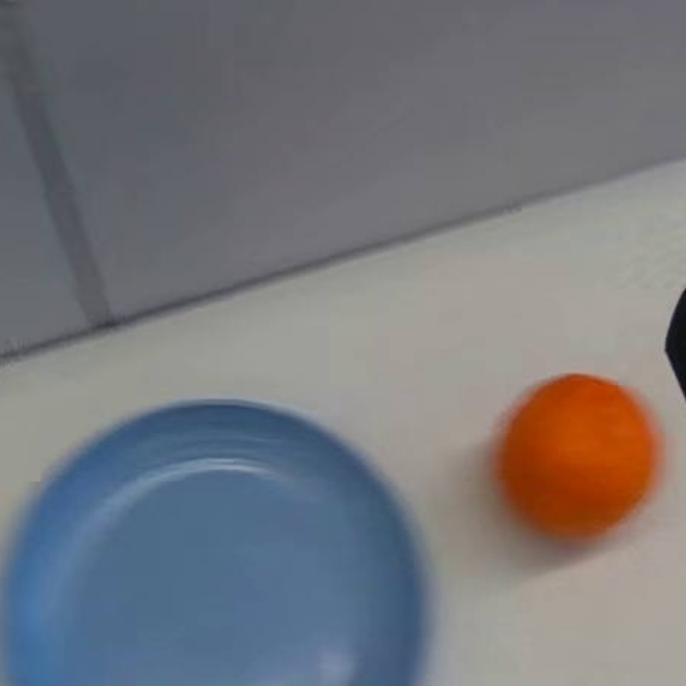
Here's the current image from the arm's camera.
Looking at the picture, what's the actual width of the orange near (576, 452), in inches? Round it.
Looks like 3 inches.

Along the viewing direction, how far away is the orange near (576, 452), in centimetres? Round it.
Approximately 43 centimetres.

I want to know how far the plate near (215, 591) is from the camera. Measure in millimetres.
469 millimetres.

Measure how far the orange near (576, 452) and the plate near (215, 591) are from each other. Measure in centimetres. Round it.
I get 18 centimetres.

